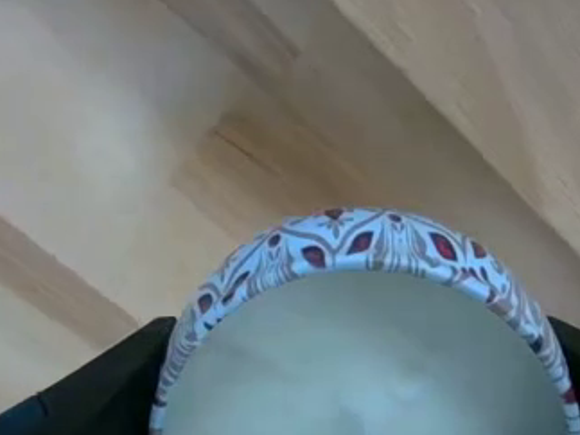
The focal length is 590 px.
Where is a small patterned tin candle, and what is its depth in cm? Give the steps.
Position in the image: (363, 417)
Edge pixels: (157, 391), (573, 391)
Apparent size = 573 - 157 = 416 px
True size ~ 5.8 cm
Depth = focal length * true size / apparent size = 590 * 5.8 / 416 = 8.2 cm
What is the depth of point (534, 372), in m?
0.082
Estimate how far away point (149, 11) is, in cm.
17.1
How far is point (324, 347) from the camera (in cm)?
8.6
